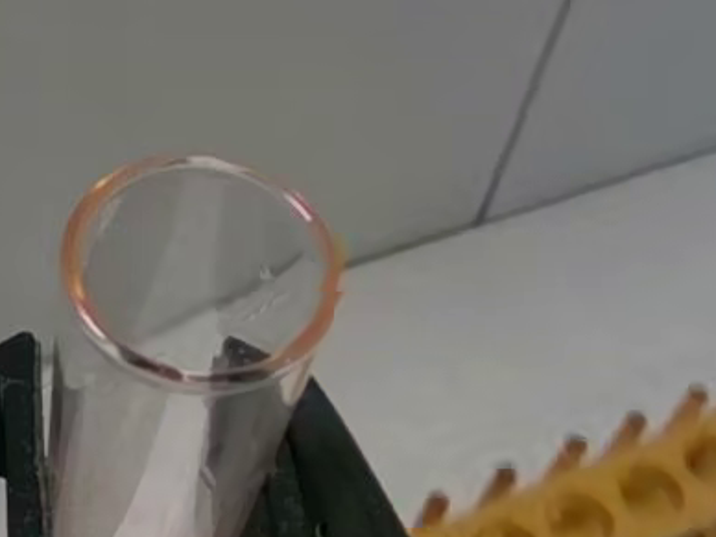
Are the camera and the rack at column 630, row 536 separated by more than 270 mm? Return a boolean.
=> True
Camera distance of the spot at column 381, row 106?
=> Around 532 mm
At what distance from the camera does the spot at column 499, row 438 appear?
=> Around 544 mm
Checking: how far is the rack at column 630, row 536 from the spot at column 32, row 67?
=> Around 251 mm
At what distance from the camera does the spot at column 24, row 275 appear?
=> Around 473 mm
Depth check: which is nearer the camera, the spot at column 21, row 298 or the spot at column 665, row 106?
=> The spot at column 21, row 298
